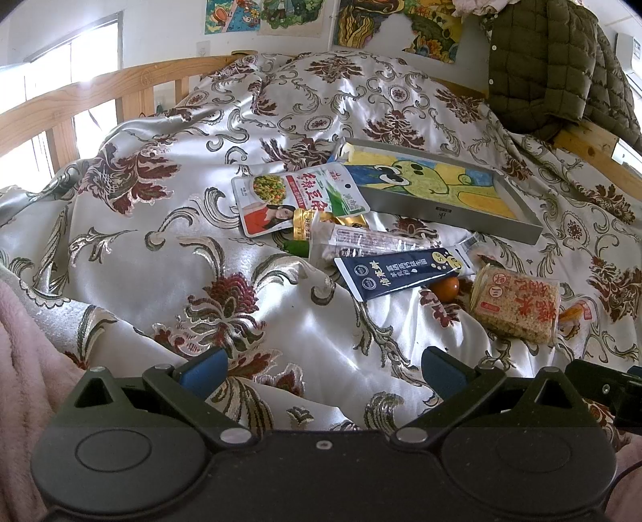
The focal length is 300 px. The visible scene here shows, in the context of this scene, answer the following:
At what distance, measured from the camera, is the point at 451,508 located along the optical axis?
3.7cm

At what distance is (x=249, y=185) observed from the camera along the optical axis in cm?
35.1

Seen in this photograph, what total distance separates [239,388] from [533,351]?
0.27 m

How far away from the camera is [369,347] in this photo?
0.748ft

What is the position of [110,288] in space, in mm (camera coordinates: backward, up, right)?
(-183, -9, -161)

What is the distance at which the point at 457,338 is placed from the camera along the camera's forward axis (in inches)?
10.11

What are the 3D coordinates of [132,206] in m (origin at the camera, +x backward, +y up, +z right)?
(-0.259, 0.073, -0.199)

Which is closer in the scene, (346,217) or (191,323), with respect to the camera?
(191,323)

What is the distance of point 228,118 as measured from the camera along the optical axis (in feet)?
1.41

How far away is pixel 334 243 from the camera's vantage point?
0.27 meters

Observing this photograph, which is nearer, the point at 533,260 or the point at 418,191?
the point at 533,260

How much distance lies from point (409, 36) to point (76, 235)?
130.6cm

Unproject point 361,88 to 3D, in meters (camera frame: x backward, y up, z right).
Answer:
(-0.678, 0.500, 0.098)

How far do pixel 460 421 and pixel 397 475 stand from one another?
0.03 metres

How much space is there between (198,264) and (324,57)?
2.795 feet

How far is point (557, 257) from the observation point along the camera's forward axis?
0.37 meters

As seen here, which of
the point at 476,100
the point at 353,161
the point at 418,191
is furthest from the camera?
the point at 476,100

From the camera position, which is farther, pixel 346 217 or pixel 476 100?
pixel 476 100

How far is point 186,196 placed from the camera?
28.6 cm

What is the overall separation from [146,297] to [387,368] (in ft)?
0.63

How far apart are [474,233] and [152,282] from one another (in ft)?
1.32

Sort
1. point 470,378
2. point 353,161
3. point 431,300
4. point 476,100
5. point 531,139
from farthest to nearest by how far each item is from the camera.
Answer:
point 476,100, point 531,139, point 353,161, point 431,300, point 470,378

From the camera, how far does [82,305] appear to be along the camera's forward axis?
0.16 m
